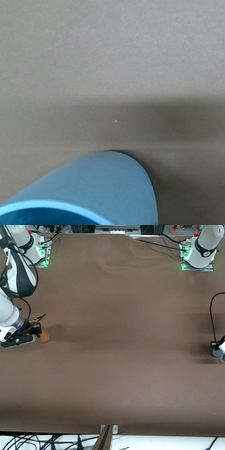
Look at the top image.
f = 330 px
Looking through the camera, the blue cup near (84, 206) is about 12 cm away.
Checking the point at (158, 160) against the point at (63, 169), the farther from the camera turns out to be the point at (158, 160).
The difference in camera distance, the point at (122, 153) minus the point at (13, 219), is 5 cm.
From the viewpoint of this photo, the point at (221, 176) is 21 cm away.
Comparing the point at (104, 215) with the point at (68, 130), the object at greater depth is the point at (68, 130).
The distance from the point at (104, 215) to the point at (63, 169) is 7 cm.
Straight-line distance, the point at (13, 219) to the point at (158, 160): 10 cm.
